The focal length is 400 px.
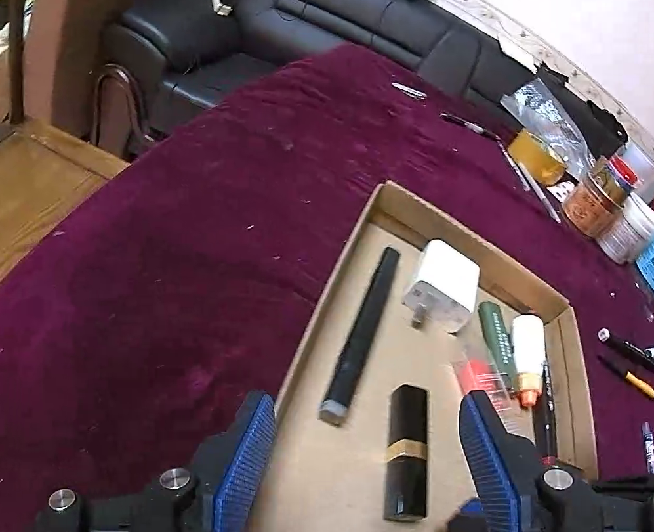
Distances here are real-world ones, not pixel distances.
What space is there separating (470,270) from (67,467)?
28.0 centimetres

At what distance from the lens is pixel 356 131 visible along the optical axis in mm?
417

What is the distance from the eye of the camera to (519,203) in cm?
49.4

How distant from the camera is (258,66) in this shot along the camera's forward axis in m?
1.316

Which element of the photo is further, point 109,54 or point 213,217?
point 109,54

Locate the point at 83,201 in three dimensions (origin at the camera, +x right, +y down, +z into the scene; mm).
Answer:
(-154, -43, 220)

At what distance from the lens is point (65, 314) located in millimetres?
168

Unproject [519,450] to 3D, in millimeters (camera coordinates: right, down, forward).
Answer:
(45, 43, 79)

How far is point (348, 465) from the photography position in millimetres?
182

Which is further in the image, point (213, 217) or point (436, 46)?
point (436, 46)

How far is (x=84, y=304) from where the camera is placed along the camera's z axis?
0.580 feet

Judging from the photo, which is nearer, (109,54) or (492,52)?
(109,54)

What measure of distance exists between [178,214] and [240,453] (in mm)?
190

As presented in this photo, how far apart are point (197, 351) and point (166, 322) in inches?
0.86

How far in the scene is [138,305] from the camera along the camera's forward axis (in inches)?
7.50

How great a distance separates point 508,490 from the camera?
0.067 m

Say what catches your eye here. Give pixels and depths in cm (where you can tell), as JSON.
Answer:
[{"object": "white charger plug", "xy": [443, 285], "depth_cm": 26.1}, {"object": "green tube", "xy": [496, 337], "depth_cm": 27.3}, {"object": "blue pen", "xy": [649, 446], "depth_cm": 28.6}, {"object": "orange cap", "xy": [528, 397], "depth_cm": 24.8}, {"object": "wooden chair", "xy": [0, 203]}, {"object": "gold band", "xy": [407, 452]}]

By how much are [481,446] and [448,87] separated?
1.509 meters
